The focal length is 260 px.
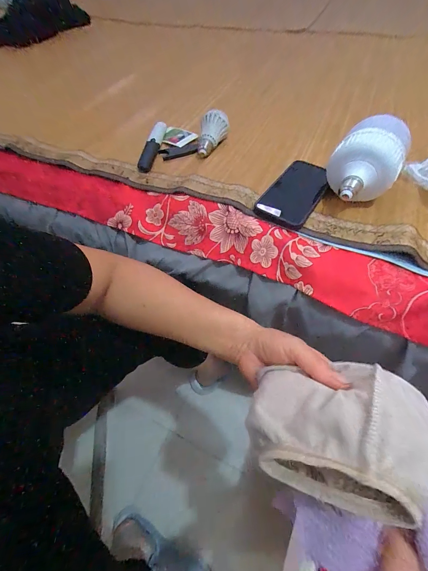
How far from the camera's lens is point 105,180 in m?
0.481

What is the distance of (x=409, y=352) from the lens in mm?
333

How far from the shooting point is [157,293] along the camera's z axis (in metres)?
0.323

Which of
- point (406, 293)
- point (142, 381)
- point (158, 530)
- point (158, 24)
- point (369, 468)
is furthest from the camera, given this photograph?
point (142, 381)

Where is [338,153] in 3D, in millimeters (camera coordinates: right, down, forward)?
(179, -190, 378)

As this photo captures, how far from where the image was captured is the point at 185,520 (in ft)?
1.934

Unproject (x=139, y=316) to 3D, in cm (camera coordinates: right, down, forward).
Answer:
(-9.0, 3.7, 31.4)

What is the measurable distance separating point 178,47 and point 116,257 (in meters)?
0.440

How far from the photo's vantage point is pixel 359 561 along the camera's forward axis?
189 millimetres

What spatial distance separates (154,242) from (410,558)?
421 millimetres

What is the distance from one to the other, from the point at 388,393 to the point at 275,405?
81 millimetres

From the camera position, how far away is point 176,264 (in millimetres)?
419

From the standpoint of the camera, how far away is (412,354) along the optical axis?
0.332m

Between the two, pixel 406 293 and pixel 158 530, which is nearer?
pixel 406 293

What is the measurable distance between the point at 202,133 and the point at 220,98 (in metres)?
0.304

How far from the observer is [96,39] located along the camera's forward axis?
1.864 ft

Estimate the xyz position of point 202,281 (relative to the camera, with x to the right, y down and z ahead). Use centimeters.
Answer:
(-1.8, -0.7, 41.1)

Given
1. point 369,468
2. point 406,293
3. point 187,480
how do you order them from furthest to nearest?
point 187,480
point 406,293
point 369,468

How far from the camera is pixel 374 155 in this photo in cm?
35.7

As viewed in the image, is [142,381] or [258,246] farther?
[142,381]

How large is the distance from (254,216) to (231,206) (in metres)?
0.038

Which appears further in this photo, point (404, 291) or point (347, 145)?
point (347, 145)

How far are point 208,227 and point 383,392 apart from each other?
0.300m
